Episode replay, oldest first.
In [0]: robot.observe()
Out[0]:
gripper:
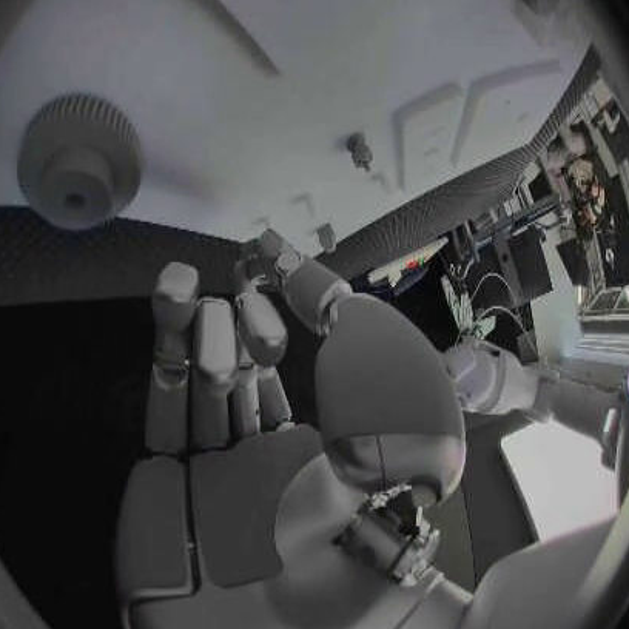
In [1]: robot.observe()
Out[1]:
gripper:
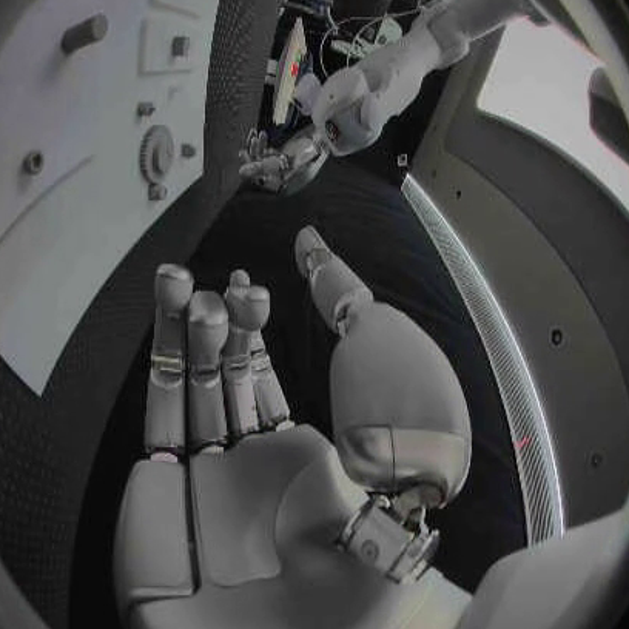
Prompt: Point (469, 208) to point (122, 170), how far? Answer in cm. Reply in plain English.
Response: I'd say 234.3 cm.

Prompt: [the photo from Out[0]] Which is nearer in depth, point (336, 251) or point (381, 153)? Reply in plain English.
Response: The closer one is point (381, 153).

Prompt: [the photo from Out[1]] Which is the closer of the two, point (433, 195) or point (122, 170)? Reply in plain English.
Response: Going with point (122, 170).

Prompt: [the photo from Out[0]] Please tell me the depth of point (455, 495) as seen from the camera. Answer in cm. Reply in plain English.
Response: I'd say 139.2 cm.

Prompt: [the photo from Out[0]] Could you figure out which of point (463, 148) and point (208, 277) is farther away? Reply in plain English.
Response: Looks like point (208, 277).

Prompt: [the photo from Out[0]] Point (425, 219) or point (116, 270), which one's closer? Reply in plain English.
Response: Closer: point (116, 270)

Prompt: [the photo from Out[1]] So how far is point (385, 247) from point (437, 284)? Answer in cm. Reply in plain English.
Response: Somewhere around 53.7 cm.

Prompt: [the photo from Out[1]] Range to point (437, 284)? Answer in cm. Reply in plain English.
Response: Looks like 164.4 cm.

